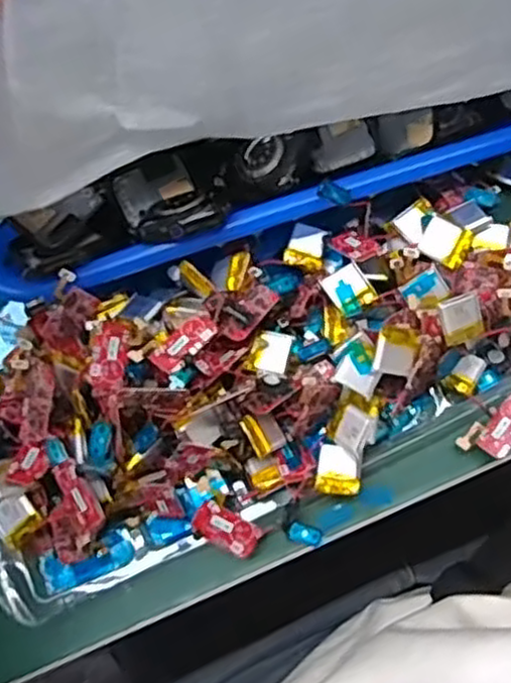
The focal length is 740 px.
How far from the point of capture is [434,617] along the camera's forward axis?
0.386 meters

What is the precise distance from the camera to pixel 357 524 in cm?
33.2

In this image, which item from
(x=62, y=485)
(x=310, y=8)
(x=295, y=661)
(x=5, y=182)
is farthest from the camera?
(x=295, y=661)

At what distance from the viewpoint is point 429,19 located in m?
0.283

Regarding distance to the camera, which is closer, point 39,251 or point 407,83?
point 407,83

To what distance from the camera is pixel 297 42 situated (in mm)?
282

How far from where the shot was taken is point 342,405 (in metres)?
0.329

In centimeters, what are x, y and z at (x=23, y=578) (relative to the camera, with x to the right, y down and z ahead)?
(-9.7, 10.0, 33.5)

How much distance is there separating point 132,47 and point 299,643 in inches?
14.77

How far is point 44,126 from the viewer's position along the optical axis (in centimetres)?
29.3

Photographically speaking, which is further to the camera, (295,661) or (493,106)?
(295,661)

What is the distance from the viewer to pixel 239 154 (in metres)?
0.359

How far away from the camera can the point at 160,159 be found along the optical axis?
1.164 feet

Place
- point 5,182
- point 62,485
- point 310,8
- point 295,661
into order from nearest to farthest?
point 310,8 < point 5,182 < point 62,485 < point 295,661

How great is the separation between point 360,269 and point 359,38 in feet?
0.329

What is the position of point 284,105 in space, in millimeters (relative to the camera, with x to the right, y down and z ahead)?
(12, -99, 305)

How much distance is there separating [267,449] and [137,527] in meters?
0.069

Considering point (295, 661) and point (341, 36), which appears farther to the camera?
point (295, 661)

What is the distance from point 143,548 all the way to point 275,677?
0.654 ft

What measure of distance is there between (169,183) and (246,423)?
127 mm

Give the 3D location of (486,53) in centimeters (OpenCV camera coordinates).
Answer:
(9.7, -12.1, 29.9)

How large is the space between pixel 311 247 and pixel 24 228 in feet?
0.437

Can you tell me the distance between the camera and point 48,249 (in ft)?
1.158
